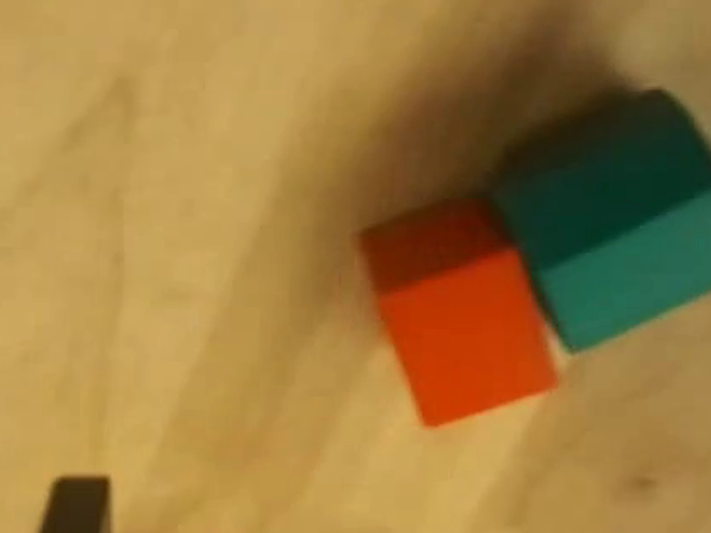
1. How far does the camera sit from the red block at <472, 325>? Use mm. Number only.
240
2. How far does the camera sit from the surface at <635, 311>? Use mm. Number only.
242
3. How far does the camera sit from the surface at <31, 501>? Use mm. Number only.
283
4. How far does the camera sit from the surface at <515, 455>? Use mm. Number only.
293
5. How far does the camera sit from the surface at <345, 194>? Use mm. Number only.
264
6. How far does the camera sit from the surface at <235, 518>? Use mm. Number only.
291
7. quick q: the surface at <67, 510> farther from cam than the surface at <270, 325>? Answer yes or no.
No.
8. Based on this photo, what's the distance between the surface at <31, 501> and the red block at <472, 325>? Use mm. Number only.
116
